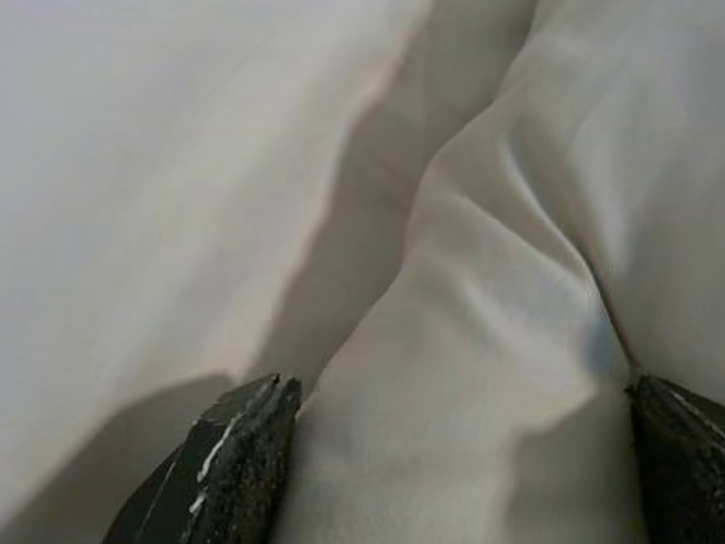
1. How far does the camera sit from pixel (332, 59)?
Pixel (332, 59) sits about 0.19 meters away.
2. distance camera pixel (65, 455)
Depth: 0.10 meters.
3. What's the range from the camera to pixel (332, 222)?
About 0.17 meters from the camera.
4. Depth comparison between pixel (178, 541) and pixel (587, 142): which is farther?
Pixel (587, 142) is the more distant one.
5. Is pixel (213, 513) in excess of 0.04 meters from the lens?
yes
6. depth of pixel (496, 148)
I'd estimate 0.13 meters.
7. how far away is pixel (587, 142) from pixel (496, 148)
Roughly 0.02 meters.
